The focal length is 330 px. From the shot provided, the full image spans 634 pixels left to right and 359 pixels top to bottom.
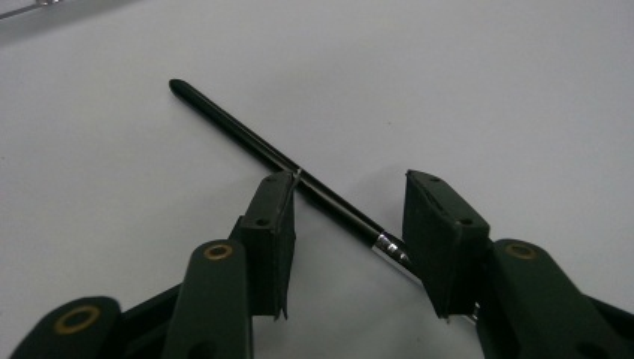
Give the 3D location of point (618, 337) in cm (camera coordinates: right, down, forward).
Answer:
(4.3, 2.3, 4.6)

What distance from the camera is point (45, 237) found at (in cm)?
10.9

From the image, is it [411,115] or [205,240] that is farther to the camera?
[411,115]

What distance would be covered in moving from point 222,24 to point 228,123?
5.9cm

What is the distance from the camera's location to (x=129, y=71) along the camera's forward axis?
0.455ft

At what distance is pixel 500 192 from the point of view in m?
0.12

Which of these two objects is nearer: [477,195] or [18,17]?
[477,195]

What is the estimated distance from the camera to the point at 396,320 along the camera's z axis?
9.8 centimetres

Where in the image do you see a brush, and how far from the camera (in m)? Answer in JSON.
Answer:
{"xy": [277, 157], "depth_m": 0.116}

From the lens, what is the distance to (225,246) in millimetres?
67

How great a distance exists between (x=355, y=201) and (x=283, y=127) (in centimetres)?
4.0

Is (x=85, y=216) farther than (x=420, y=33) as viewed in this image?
No

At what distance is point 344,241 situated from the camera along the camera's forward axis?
0.353ft

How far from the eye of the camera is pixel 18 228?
110 millimetres

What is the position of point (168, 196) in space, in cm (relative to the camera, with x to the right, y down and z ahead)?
(-5.3, 0.6, 11.5)

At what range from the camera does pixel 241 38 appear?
0.480 feet

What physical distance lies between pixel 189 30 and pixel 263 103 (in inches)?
2.21

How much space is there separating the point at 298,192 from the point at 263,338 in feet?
0.16
